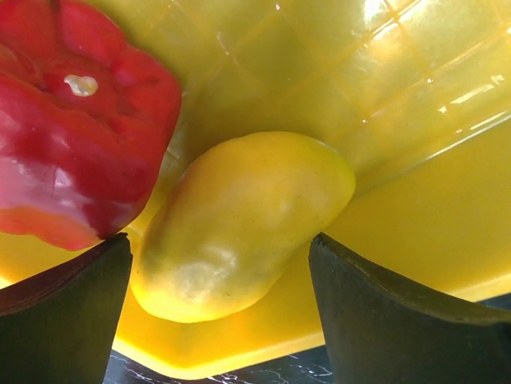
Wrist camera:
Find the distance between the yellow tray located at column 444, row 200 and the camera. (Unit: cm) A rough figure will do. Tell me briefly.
The camera is 13 cm from the yellow tray.

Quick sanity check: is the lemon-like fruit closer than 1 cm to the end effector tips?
No

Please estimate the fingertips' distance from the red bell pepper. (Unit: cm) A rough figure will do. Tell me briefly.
Estimated at 8 cm.

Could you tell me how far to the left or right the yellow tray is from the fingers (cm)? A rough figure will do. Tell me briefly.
About 8 cm to the right, I think.

